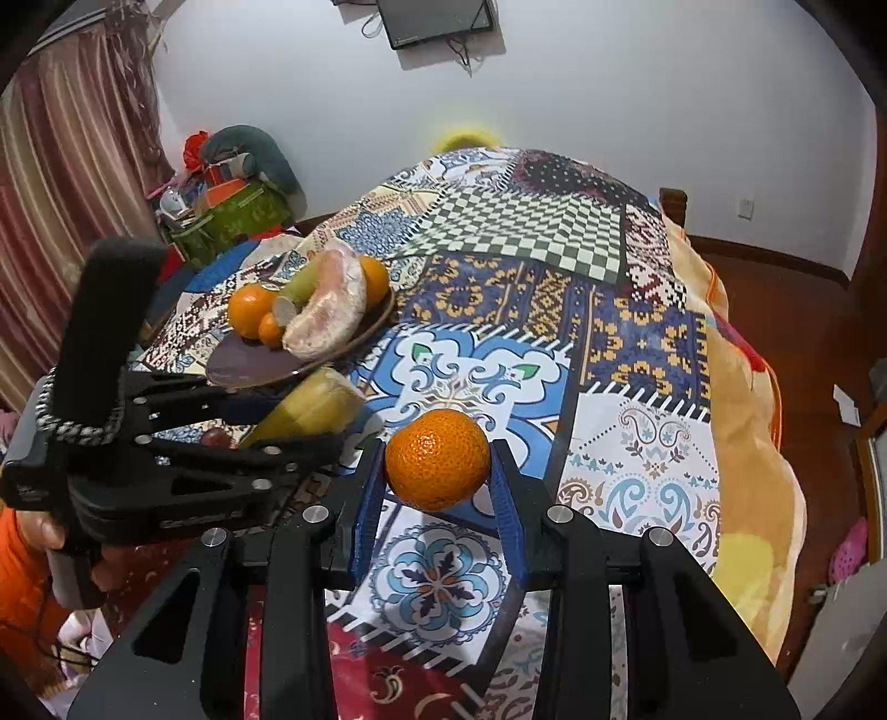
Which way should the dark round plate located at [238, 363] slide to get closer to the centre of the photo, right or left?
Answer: right
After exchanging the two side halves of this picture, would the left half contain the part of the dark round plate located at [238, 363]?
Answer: no
